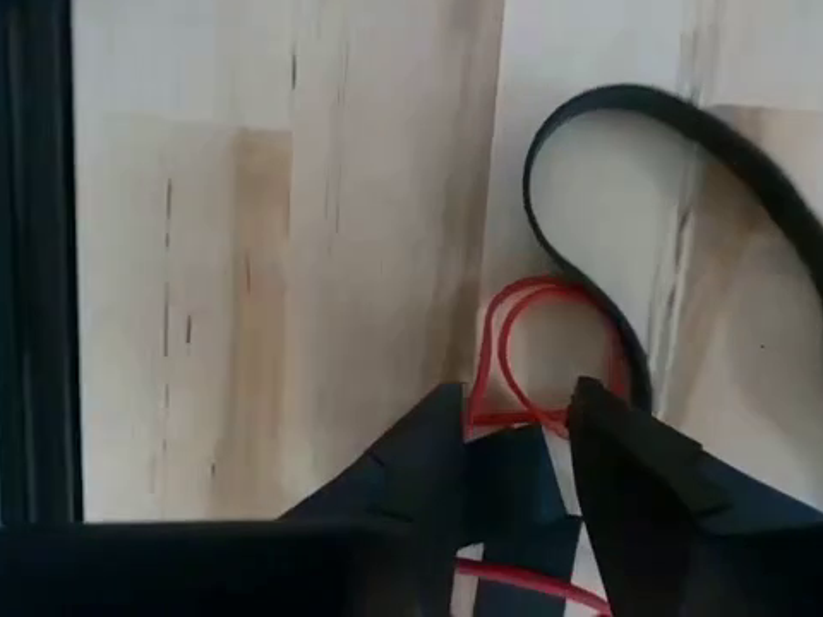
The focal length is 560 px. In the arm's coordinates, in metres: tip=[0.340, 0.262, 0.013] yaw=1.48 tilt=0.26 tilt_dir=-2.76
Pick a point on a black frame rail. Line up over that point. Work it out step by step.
Black frame rail: pixel (28, 257)
Going straight down, the gripper lands at: (525, 381)
Offset right in the picture ≈ -0.116 m
Offset up in the picture ≈ 0.028 m
Picture right, in the arm's axes = (cos(yaw), sin(yaw)) = (cos(1.48), sin(1.48)) = (0.091, 0.996)
Picture up, in the arm's axes = (-sin(yaw), cos(yaw)) = (-0.996, 0.091)
Move = offset right × picture right + offset up × picture up = -0.116 × (0.091, 0.996) + 0.028 × (-0.996, 0.091) = (-0.038, -0.113) m
Target = tip + move = (0.340, 0.262) + (-0.038, -0.113) = (0.302, 0.149) m
Length of the move = √((-0.038)² + (-0.113)²) = 0.119 m
Lined up to begin with (within 0.02 m)? 0.119 ≥ 0.02, so no
